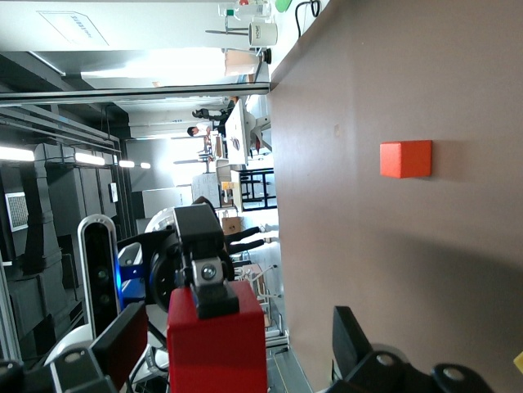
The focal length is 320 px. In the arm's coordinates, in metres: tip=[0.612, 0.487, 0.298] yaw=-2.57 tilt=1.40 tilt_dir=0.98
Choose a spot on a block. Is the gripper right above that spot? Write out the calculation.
Block: at (217, 352)
Going straight down, the gripper lands at: (242, 313)
Offset right in the picture ~ 0.015 m, ignoring height (the point only appears left of the landing spot because of the viewpoint)
Offset up in the picture ~ -0.007 m
Picture right, in the arm's axes = (cos(yaw), sin(yaw)) = (cos(-2.57), sin(-2.57)) = (-0.841, -0.541)
Picture up, in the arm's axes = (-sin(yaw), cos(yaw)) = (0.541, -0.841)
Move = offset right * picture right + offset up * picture up = 0.015 * (-0.841, -0.541) + (-0.007) * (0.541, -0.841) = (-0.016, -0.002) m
Goal = tip + move = (0.612, 0.487) + (-0.016, -0.002) = (0.596, 0.485) m
Distance to move = sqrt((-0.016)**2 + (-0.002)**2) = 0.016 m
Lined up (within 0.02 m)? 0.016 < 0.02, so yes
